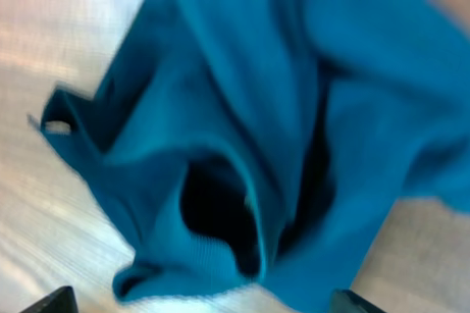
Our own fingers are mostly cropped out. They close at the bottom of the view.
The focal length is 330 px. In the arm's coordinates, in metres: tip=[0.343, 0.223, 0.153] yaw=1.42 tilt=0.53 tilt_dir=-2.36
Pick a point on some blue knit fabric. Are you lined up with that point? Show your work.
Blue knit fabric: at (281, 112)
Where the gripper would land: (307, 206)
Error right in the picture ≈ 0.001 m
Error up in the picture ≈ 0.061 m
Picture right, in the arm's axes = (cos(yaw), sin(yaw)) = (cos(1.42), sin(1.42)) = (0.150, 0.989)
Picture up, in the arm's axes = (-sin(yaw), cos(yaw)) = (-0.989, 0.150)
Move = error right · picture right + error up · picture up = 0.001 · (0.150, 0.989) + 0.061 · (-0.989, 0.150) = (-0.060, 0.010) m
Goal = tip + move = (0.343, 0.223) + (-0.060, 0.010) = (0.283, 0.233) m
Length of the move = √((-0.060)² + 0.010²) = 0.061 m
Lined up (within 0.02 m)? 0.061 ≥ 0.02, so no
